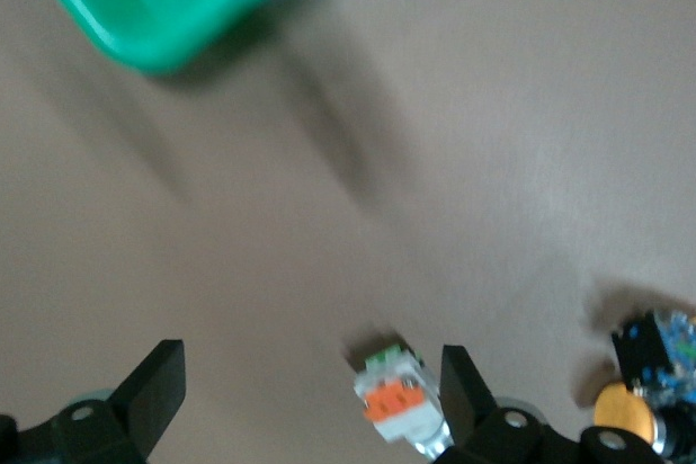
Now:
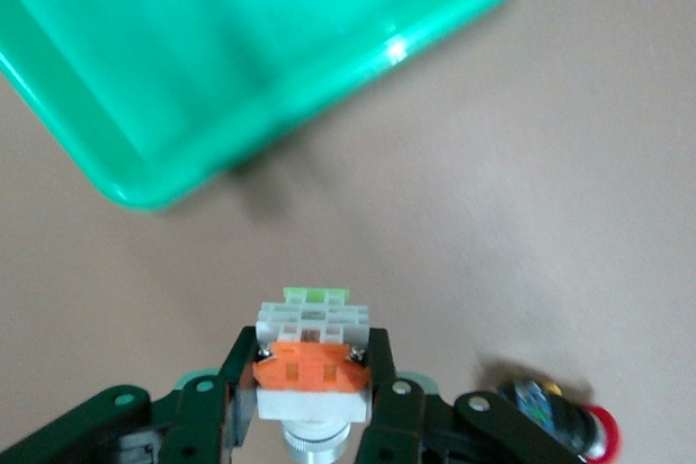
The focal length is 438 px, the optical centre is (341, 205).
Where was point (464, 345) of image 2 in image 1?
[575, 264]
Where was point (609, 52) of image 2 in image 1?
out of view
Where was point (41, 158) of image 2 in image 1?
[19, 24]
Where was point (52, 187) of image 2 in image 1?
[37, 66]
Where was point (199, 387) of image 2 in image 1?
on the gripper
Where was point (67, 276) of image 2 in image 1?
[63, 189]
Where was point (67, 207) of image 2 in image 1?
[56, 93]
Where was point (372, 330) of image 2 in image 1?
on the gripper
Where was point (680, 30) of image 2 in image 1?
out of view
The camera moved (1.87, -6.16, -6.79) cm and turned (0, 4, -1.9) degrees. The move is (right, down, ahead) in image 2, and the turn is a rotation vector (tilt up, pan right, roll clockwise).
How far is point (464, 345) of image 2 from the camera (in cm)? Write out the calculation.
In image 1: (575, 264)
Lens distortion: small
With the camera's turn undone = (575, 264) rotated by (0, -4, 1.9) degrees = (535, 269)
Disparity in y = 269 - 345 = -76 px
Pixels from centre = 269 - 205 = 64 px
Depth = (focal length × move down - pixels from centre × move ahead) / disparity = (438 × (-6.16) - 64 × (-6.79)) / (-76) = (-2698.08 - (-434.56)) / (-76) = -2263.52 / (-76) = 29.8 cm
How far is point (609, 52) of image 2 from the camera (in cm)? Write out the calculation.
In image 1: out of view, so can't triangulate
Depth ≈ 22.5 cm
